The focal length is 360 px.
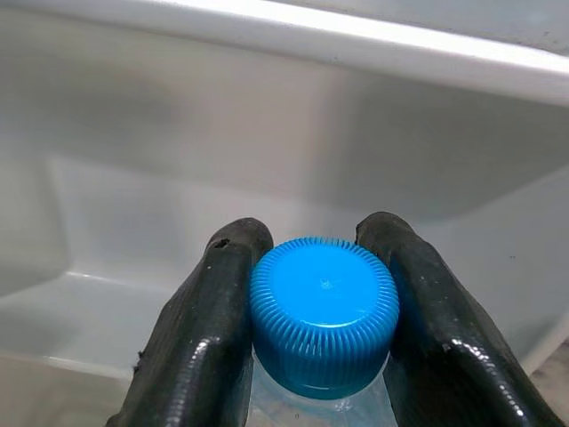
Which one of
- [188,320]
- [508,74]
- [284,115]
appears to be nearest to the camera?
[188,320]

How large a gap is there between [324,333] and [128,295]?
21.6 centimetres

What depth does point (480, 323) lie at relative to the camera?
60mm

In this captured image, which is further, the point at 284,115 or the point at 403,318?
the point at 284,115

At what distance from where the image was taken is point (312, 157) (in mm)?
183

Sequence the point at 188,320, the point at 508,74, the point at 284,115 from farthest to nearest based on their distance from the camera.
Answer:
1. the point at 284,115
2. the point at 508,74
3. the point at 188,320

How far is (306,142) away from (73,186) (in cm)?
13.9

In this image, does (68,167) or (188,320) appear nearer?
(188,320)

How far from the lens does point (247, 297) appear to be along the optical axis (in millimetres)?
68

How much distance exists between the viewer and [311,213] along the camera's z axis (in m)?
0.20

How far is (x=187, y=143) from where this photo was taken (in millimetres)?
185

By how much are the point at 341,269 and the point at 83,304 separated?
0.22 meters

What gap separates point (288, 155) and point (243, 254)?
0.11m

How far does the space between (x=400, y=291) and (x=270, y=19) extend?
105mm

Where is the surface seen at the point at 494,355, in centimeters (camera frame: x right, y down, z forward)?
(3.3, 2.3, 5.6)

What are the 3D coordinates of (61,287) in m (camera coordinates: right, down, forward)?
(-0.151, 0.053, 0.242)

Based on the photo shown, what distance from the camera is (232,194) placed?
0.20 m

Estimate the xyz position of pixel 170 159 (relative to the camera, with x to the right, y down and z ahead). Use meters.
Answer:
(-0.061, -0.026, 0.192)

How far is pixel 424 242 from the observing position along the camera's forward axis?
0.256 feet

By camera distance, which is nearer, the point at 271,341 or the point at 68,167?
the point at 271,341

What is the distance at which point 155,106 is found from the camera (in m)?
0.17

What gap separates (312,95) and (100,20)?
0.09 meters

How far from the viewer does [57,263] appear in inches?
9.53
